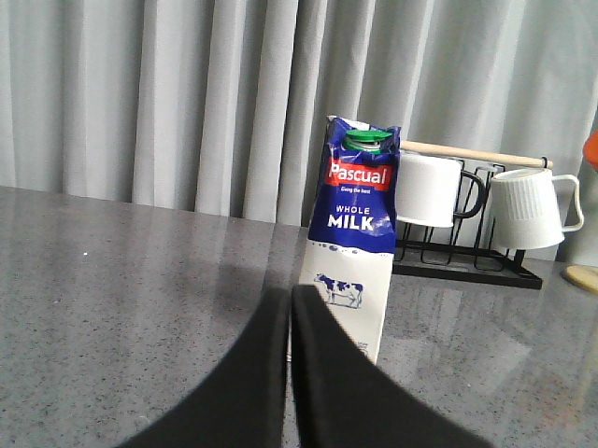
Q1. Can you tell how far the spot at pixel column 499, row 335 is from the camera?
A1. About 491 mm

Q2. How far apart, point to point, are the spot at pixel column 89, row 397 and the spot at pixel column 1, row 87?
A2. About 611 mm

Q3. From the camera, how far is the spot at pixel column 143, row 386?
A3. About 324 mm

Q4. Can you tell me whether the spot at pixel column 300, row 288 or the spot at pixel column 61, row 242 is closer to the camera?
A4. The spot at pixel column 300, row 288

